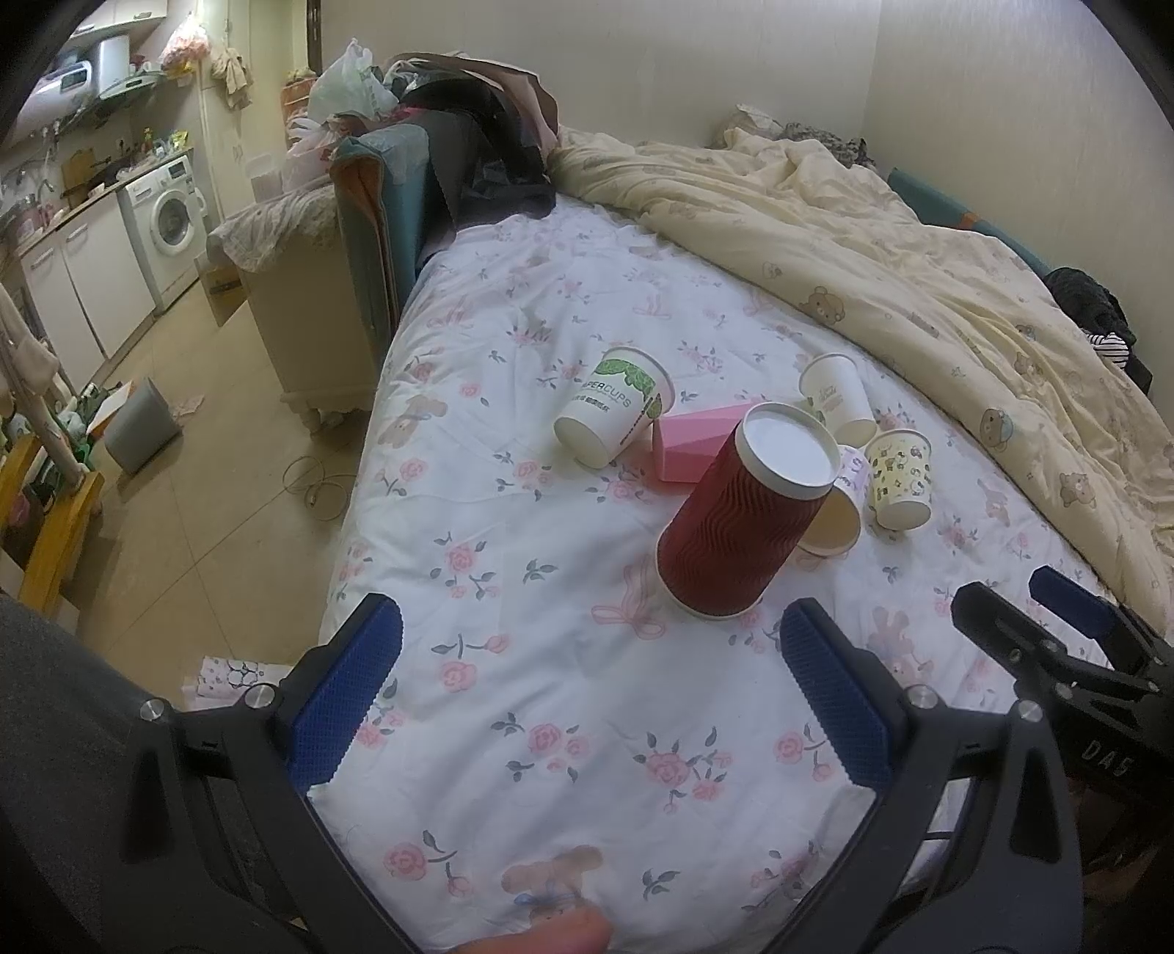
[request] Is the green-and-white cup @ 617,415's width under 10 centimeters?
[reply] yes
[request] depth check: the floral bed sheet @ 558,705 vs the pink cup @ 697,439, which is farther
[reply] pink cup
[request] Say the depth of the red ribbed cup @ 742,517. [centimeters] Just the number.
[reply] 22.4
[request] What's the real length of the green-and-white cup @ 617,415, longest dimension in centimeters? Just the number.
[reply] 9.9
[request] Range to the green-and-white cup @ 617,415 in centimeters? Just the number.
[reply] 32.7
